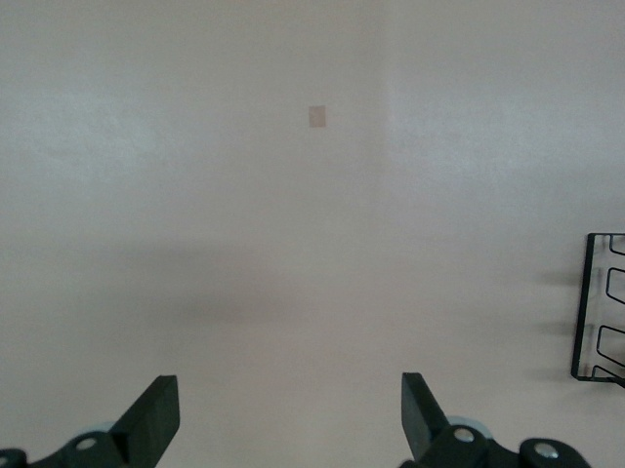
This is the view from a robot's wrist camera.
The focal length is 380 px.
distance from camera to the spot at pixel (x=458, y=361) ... 580mm
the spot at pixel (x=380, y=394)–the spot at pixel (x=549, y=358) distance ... 265mm
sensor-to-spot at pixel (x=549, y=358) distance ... 576mm
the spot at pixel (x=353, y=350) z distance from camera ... 582mm
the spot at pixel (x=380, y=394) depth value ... 590mm
